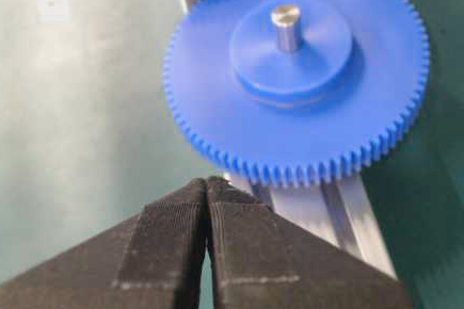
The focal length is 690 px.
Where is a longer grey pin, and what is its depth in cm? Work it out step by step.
Position in the image: (287, 26)
Edge pixels: (285, 5), (285, 51)
Size in the image = 51 - 5 = 46 px
Real size ~ 1.9 cm
Depth = focal length * real size / size in the image = 690 * 1.9 / 46 = 28.5 cm
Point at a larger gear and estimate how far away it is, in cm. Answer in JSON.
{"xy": [299, 72], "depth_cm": 29.5}
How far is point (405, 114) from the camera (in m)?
0.29
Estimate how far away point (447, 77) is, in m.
0.35
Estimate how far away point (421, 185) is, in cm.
32.5
